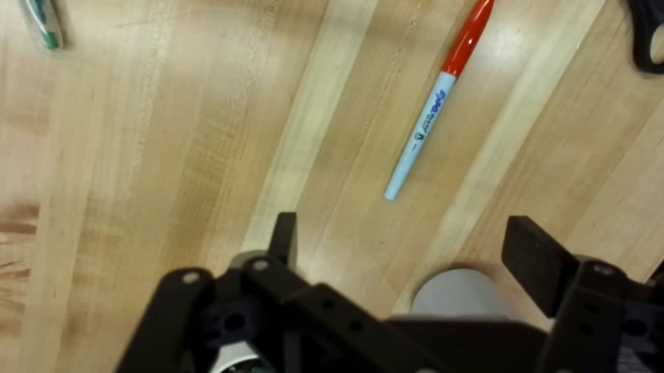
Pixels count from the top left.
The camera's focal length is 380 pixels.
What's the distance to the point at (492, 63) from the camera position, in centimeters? 24.2
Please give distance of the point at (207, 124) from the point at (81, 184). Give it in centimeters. 9.3
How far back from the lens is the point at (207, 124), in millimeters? 239
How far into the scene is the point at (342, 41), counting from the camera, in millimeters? 228
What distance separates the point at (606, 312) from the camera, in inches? 3.5
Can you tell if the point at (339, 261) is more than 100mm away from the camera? yes
